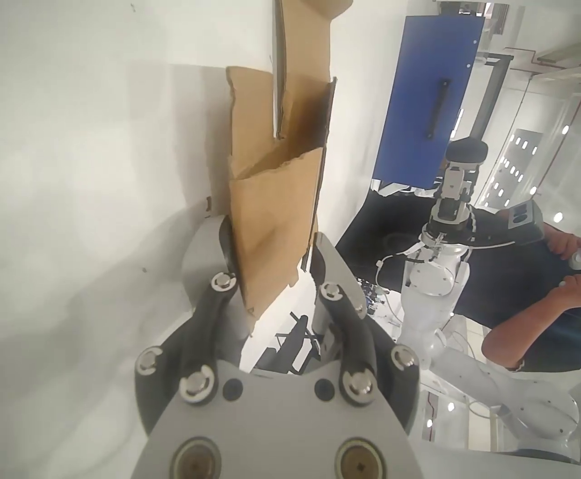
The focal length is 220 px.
If I'm looking through this camera, how far away is the spot at pixel 113,339? Tell me briefly.
=> Depth: 9.0 cm.
From where the camera sits, does the spot at pixel 394,96 lie nearer than the spot at pixel 88,373? Answer yes or no.
=> no
From the camera, how far is the carton at 276,217? Tell me briefly.
=> 12.2 cm or so.
